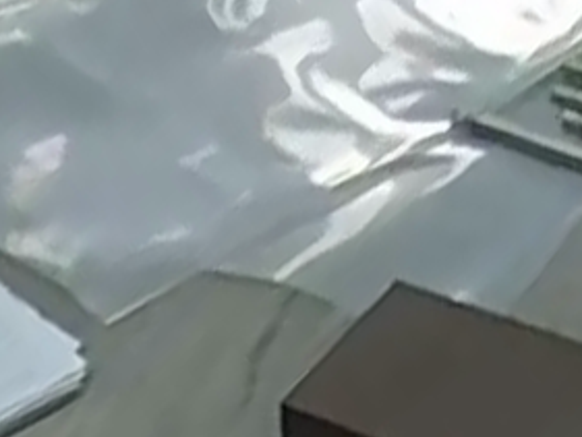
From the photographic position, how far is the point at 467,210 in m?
0.573

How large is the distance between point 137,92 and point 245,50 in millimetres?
51

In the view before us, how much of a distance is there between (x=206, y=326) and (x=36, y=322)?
53 millimetres

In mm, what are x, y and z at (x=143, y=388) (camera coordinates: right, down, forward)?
(-44, 52, 489)

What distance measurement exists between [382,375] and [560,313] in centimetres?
10.2

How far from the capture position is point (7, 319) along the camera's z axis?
0.513 metres

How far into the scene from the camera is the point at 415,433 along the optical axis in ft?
1.415

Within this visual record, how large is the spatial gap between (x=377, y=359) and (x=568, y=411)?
6.1 centimetres

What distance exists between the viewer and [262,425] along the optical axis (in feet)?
1.545

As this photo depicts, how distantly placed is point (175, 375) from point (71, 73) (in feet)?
0.711

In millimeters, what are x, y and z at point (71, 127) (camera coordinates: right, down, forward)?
(-85, -35, 640)

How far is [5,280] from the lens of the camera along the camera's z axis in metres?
0.536

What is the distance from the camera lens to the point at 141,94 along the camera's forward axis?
669 millimetres

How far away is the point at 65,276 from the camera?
54.0cm

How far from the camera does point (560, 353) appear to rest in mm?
461

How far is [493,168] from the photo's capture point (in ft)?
1.949

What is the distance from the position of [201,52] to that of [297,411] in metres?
0.278

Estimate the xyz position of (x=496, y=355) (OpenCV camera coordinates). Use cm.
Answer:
(6.0, 4.0, 46.1)
